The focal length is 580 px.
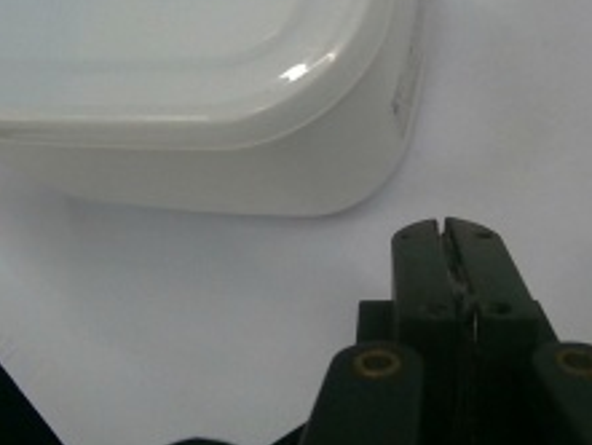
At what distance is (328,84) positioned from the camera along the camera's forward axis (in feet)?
0.343

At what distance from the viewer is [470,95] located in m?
0.161

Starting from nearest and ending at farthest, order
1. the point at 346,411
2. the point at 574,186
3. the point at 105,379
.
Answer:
1. the point at 346,411
2. the point at 574,186
3. the point at 105,379

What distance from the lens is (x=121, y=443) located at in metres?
0.161

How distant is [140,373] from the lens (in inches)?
6.57

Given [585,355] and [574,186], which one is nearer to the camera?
[585,355]

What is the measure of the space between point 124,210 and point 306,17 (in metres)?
0.103

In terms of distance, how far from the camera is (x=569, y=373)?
65 mm

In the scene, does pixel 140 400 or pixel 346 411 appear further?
pixel 140 400

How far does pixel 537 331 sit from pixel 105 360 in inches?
5.19

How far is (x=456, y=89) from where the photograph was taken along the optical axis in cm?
16.3

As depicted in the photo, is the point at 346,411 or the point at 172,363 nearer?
the point at 346,411

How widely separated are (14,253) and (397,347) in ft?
0.515

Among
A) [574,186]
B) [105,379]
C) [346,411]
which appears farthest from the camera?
[105,379]

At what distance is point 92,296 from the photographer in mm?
181

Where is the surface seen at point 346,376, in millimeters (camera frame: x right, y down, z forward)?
(6, 18, 69)

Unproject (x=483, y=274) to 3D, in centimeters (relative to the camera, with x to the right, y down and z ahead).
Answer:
(2.8, 0.8, 8.5)

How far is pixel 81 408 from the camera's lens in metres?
0.169

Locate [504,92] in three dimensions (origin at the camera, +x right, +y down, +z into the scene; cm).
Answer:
(5.9, -3.7, 15.8)

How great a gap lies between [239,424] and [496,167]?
95 millimetres

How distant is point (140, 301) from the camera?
0.175 meters

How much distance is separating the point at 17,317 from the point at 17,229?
0.029 meters

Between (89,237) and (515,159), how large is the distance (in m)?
0.128
